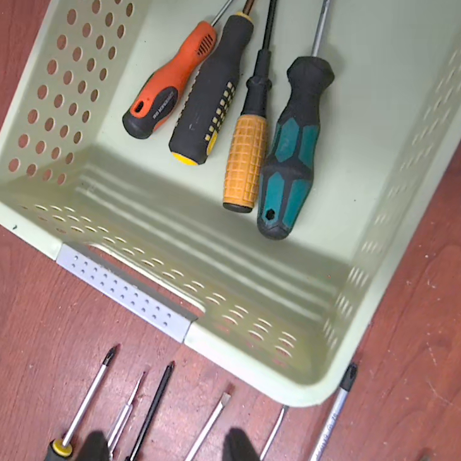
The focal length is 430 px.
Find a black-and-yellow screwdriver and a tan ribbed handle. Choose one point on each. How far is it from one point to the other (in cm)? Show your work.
Black-and-yellow screwdriver: at (191, 143), depth ≈ 26.6 cm
Tan ribbed handle: at (246, 156), depth ≈ 26.0 cm
Difference across the image ≈ 3.4 cm
Depth difference = 26.6 − 26.0 = 0.6 cm
Distance = √(difference across the image² + depth difference²) = √(3.4² + 0.6²) = 3.5 cm
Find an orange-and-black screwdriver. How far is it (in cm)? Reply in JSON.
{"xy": [153, 106], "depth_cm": 27.9}
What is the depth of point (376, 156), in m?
0.25
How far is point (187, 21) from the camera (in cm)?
29.8
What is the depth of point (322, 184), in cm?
25.9
